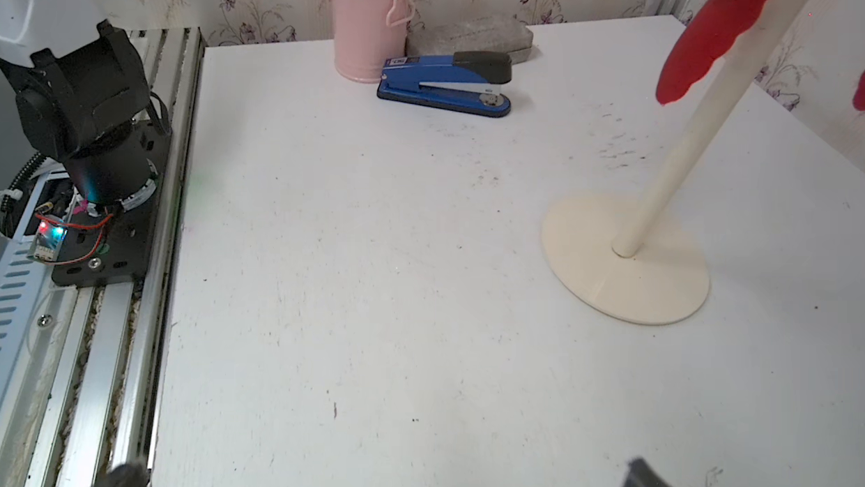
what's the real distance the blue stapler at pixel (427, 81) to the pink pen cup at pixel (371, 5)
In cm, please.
Just about 10 cm.
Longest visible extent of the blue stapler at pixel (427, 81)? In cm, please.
I'd put the blue stapler at pixel (427, 81) at 13 cm.
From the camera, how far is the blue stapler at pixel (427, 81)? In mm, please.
541 mm, roughly.
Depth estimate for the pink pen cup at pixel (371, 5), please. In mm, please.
About 516 mm.
